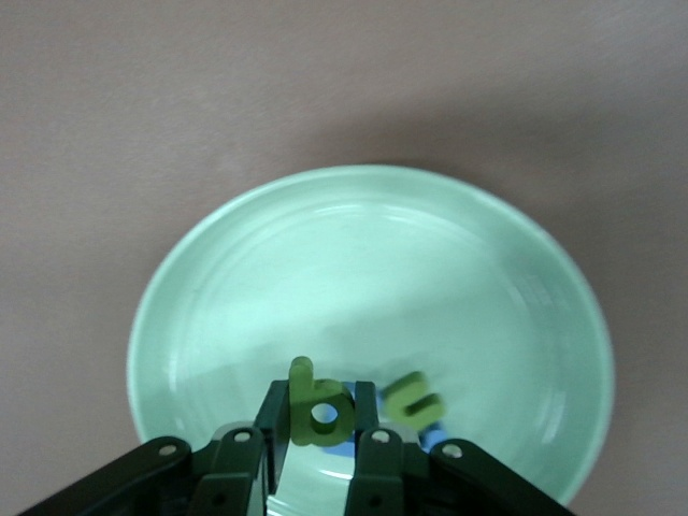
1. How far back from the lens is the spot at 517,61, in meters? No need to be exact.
0.16
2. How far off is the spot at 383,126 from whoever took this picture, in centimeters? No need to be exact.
17
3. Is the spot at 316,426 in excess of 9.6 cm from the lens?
Yes
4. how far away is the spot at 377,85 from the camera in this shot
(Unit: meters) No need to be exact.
0.16
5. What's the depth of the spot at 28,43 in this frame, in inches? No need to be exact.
7
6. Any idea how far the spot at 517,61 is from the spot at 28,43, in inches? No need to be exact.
8
